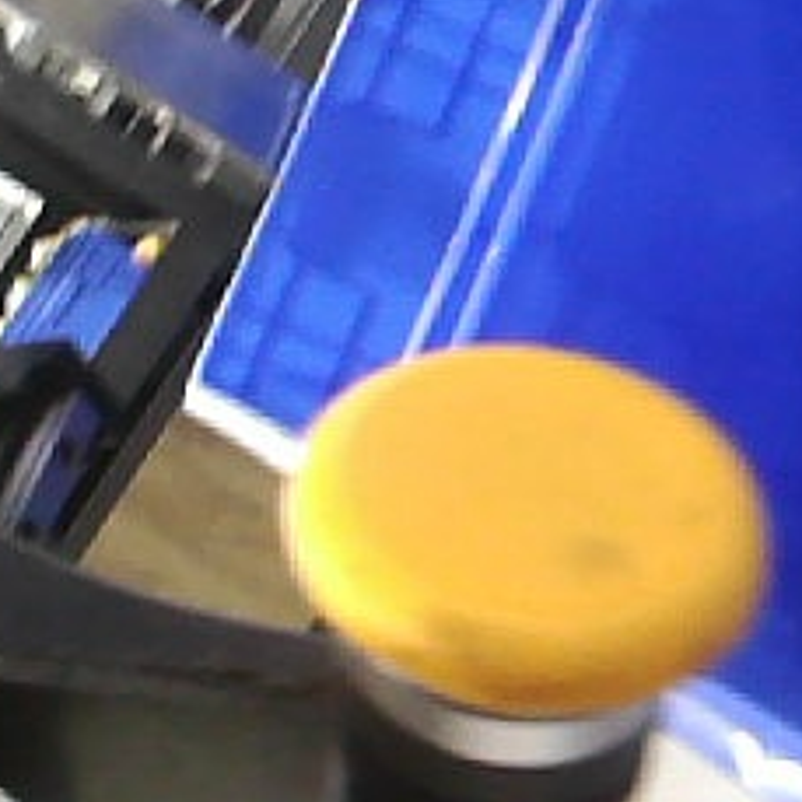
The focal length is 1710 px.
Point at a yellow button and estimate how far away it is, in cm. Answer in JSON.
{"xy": [516, 523], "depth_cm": 12.6}
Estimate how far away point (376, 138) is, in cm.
103.5
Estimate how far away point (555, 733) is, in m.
0.129
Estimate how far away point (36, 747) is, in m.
0.182
